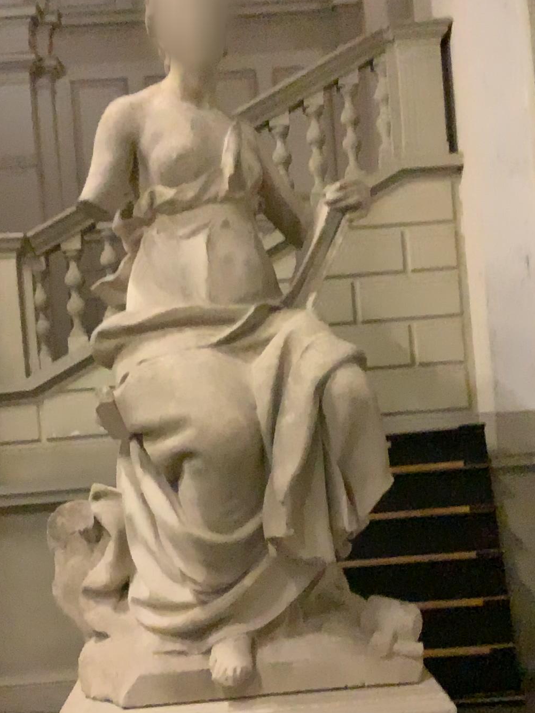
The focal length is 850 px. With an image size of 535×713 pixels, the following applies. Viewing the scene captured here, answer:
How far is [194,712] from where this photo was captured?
3.26 meters

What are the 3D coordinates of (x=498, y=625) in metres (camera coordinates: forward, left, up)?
(4.72, -1.29, -1.49)

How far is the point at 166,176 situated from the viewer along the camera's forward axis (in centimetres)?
371

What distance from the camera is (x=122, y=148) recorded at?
12.2 feet

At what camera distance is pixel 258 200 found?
411cm

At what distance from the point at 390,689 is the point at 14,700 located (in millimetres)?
2423

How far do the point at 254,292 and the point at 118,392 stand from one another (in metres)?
0.76

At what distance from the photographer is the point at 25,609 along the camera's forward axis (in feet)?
16.0

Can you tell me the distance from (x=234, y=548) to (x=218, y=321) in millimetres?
931

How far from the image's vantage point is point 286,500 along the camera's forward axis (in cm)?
315

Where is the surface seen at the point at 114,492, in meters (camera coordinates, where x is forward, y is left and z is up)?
(3.70, 0.67, -0.59)

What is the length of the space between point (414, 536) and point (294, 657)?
1.54 metres

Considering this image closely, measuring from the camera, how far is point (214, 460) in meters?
3.12

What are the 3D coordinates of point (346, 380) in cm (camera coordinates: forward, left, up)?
(322, -30, -9)

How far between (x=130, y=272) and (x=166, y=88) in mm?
868

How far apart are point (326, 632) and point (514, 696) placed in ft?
5.34

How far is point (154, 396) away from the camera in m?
3.28

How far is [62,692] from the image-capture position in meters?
4.76
